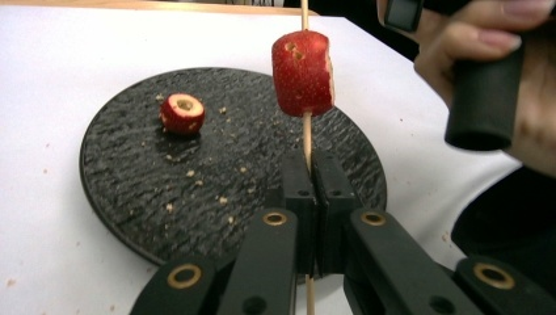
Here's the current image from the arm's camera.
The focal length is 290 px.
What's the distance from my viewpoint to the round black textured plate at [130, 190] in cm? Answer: About 16.1 centimetres from the camera.
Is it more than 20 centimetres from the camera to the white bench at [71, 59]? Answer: Yes
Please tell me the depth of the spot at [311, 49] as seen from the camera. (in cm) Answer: Estimated at 8.9 centimetres.
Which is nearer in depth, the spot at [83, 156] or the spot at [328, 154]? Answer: The closer one is the spot at [328, 154].
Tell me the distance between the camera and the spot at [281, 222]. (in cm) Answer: Approximately 7.1 centimetres.
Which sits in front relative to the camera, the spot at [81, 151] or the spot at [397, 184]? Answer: The spot at [81, 151] is closer to the camera.
